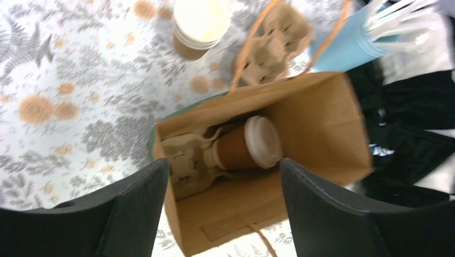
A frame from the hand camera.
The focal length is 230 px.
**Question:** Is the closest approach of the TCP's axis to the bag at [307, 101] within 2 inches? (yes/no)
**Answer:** no

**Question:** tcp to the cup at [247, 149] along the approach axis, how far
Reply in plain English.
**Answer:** The forward offset of the cup at [247, 149] from the gripper's fingertips along the gripper's pointing direction is 5.0 inches.

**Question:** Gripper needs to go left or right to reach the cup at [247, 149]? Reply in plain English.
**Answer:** The cup at [247, 149] lies to the gripper's right.

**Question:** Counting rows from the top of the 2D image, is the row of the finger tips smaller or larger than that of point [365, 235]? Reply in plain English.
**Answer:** The row number is smaller for the finger tips.

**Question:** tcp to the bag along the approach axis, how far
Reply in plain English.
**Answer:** The along-axis distance from the fingertips to the bag works out to 6.0 inches.

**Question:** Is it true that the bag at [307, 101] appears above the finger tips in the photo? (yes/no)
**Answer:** Yes.

